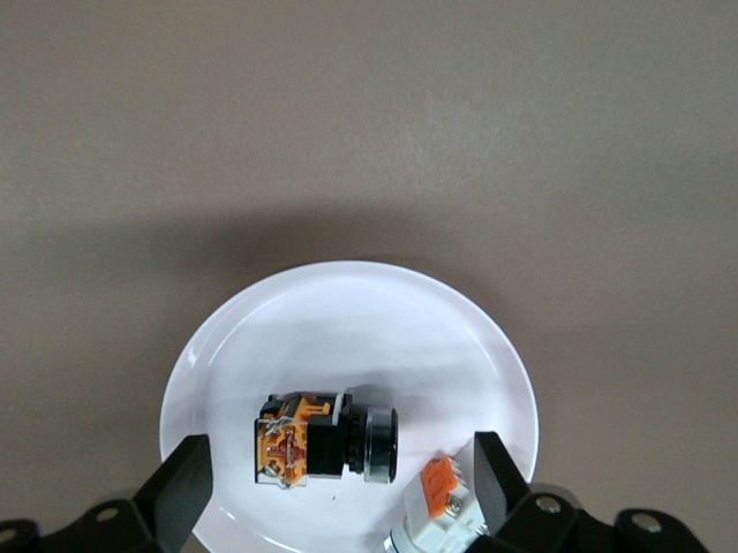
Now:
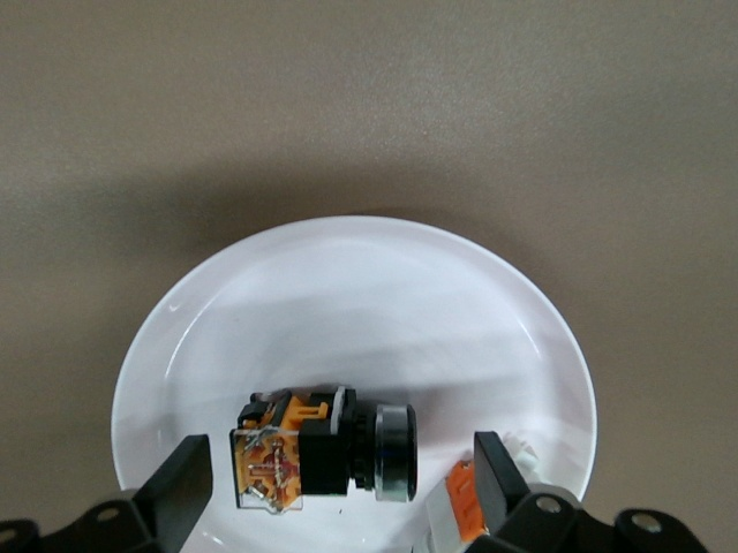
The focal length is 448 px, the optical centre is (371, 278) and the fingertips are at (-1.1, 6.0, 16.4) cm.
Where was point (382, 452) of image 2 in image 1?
[370, 443]
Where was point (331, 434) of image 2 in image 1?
[332, 425]
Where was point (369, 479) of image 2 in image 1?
[360, 464]
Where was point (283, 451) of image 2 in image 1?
[294, 437]
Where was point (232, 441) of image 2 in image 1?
[256, 428]
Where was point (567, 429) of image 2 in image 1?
[515, 433]
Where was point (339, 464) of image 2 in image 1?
[337, 450]
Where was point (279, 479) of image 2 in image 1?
[289, 461]
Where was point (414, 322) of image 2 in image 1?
[400, 342]
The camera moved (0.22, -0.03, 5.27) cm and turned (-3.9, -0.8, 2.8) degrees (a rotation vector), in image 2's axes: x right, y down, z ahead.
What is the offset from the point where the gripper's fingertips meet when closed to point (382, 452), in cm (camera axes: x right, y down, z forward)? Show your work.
Match in image 1: (370, 443)
Lens distortion: small
Without the rotation = (370, 443) rotated by (3.9, 0.8, -2.8) degrees = (383, 409)
Parallax in y = 409 - 452 = -43 px
Pixels from centre = 409 - 278 = 131 px
Depth = (focal length · move down - pixels from centre · move ahead) / parallax = (448 · (-0.03) - 131 · 5.27) / (-43) = (-13.44 - 690.37) / (-43) = -703.81 / (-43) = 16.4 cm
Right of the camera = (x - centre x) · depth / focal length = (382 - 371) · 16.4 / 448 = 0.4 cm
Down from the camera = (y - centre y) · depth / focal length = (452 - 278) · 16.4 / 448 = 6.4 cm
Offset = (right, down, depth) - fingertips = (0.4, 6.4, 16.4) - (-1.1, 6.0, 16.4) = (1.5, 0.4, 0.0) cm
Would closing now pinch that exact spot? yes
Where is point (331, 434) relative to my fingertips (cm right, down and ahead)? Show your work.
Match in image 1: (332, 425)
Lens distortion: small
Without the rotation = (332, 425) rotated by (3.9, 0.8, -2.8) degrees = (345, 393)
Parallax in y = 393 - 434 = -41 px
Pixels from centre = 393 - 278 = 115 px
Depth = (focal length · move down - pixels from centre · move ahead) / parallax = (448 · (-0.03) - 115 · 5.27) / (-41) = (-13.44 - 606.05) / (-41) = -619.49 / (-41) = 15.1 cm
Right of the camera = (x - centre x) · depth / focal length = (331 - 371) · 15.1 / 448 = -1.3 cm
Down from the camera = (y - centre y) · depth / focal length = (434 - 278) · 15.1 / 448 = 5.3 cm
Offset = (right, down, depth) - fingertips = (-1.3, 5.3, 15.1) - (-1.1, 6.0, 16.4) = (-0.2, -0.7, -1.3) cm
Would closing now pinch that exact spot? yes
